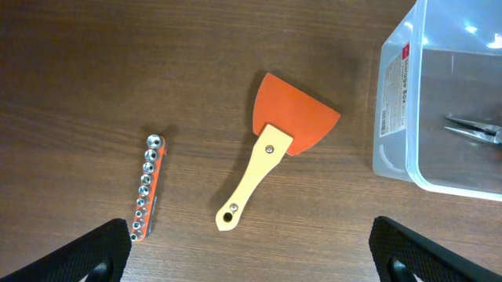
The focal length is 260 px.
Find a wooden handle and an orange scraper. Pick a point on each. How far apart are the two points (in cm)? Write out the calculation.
Wooden handle: pixel (272, 144), depth ≈ 28.6 cm
Orange scraper: pixel (293, 121), depth ≈ 29.0 cm
Gap across the image ≈ 3.6 cm
Depth gap = 29.0 − 28.6 = 0.4 cm
Total distance = √(gap across the image² + depth gap²) = √(3.6² + 0.4²) = 3.6 cm
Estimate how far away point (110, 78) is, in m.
0.320
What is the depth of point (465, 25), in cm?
26.3
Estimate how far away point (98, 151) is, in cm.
30.8
